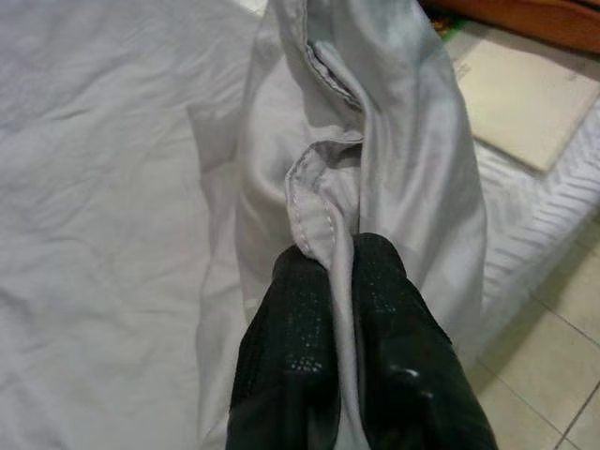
Q: Straight-line distance, the point at (161, 384) to the point at (110, 352)?
(a) 7.8 cm (b) 3.9 cm (c) 15.9 cm
A: (b)
Q: How far into the scene is the point at (161, 384), counting from the camera?
(a) 21.7 cm (b) 9.4 cm (c) 14.3 cm (d) 33.0 cm
A: (a)
Q: Compute the depth of the point at (129, 239) in camera coordinates.
(a) 94.6 cm (b) 51.9 cm (c) 172.6 cm (d) 28.4 cm
A: (d)
Q: From the camera, how far is the point at (102, 142)?
(a) 18.5 cm (b) 38.0 cm
A: (b)
